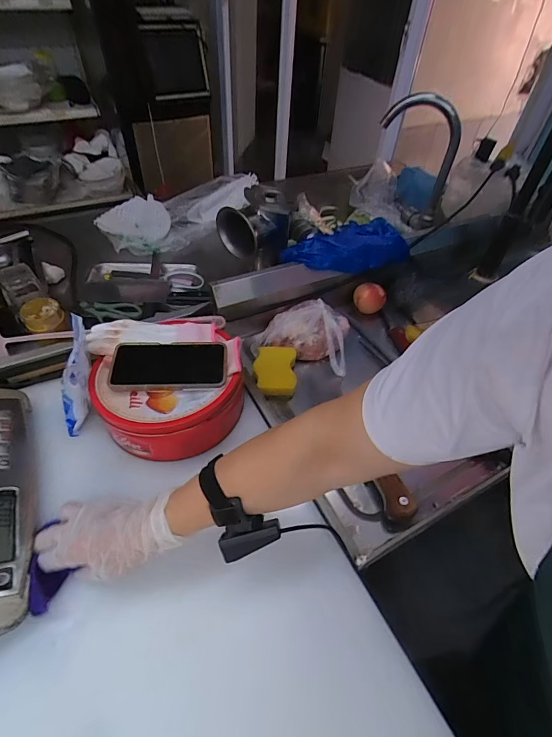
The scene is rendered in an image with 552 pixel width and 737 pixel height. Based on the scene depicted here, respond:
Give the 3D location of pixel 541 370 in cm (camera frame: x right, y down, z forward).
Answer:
(13.1, 0.1, 18.5)

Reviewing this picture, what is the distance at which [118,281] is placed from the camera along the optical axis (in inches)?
32.51

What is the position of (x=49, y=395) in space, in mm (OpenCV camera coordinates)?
(-375, 44, 621)

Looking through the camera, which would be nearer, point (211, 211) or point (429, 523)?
point (429, 523)

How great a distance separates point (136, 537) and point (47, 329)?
42.0 centimetres

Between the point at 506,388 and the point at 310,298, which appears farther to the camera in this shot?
the point at 310,298

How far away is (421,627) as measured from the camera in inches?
31.46

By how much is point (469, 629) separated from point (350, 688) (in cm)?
49.9

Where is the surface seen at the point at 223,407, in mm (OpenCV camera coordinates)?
(-76, 57, 547)

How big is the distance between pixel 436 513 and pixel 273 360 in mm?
349

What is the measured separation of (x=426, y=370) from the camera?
254mm

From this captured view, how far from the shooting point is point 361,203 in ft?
4.25

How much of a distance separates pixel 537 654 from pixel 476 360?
2.858 ft

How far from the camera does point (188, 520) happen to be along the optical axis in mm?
405

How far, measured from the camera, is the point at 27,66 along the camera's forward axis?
1.68m

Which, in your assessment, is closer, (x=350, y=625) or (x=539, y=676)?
(x=350, y=625)

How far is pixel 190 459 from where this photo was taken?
569mm

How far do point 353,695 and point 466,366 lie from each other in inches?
17.32

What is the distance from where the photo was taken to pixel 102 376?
0.56 m

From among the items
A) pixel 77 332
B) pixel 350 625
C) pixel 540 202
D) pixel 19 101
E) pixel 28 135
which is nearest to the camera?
pixel 350 625

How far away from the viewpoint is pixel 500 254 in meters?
0.95

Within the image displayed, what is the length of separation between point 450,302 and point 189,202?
0.80 metres

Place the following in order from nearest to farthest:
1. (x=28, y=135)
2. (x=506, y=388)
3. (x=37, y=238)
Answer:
(x=506, y=388) → (x=37, y=238) → (x=28, y=135)
